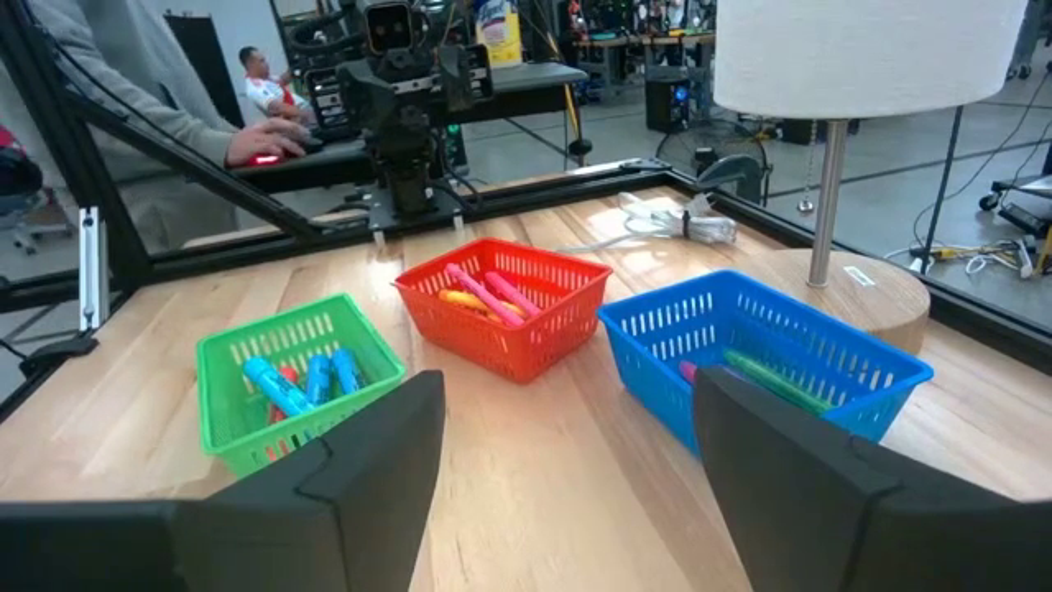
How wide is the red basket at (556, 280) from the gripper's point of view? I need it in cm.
17.0 cm.
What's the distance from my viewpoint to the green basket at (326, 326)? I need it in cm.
42.9 cm.
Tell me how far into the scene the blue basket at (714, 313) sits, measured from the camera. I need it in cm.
38.7 cm.
